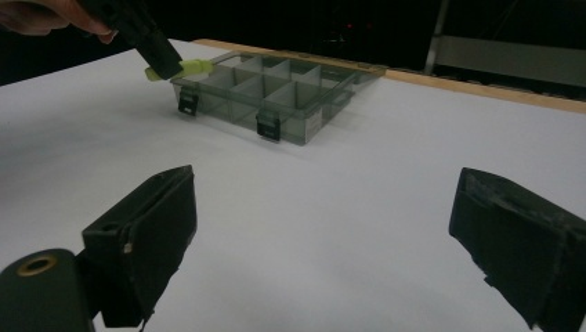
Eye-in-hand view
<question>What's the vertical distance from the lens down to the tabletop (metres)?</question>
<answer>0.173 meters</answer>
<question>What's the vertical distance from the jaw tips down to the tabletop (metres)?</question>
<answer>0.100 meters</answer>
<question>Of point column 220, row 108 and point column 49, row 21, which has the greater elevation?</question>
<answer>Point column 49, row 21</answer>
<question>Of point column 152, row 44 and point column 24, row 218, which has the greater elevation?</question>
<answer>Point column 152, row 44</answer>
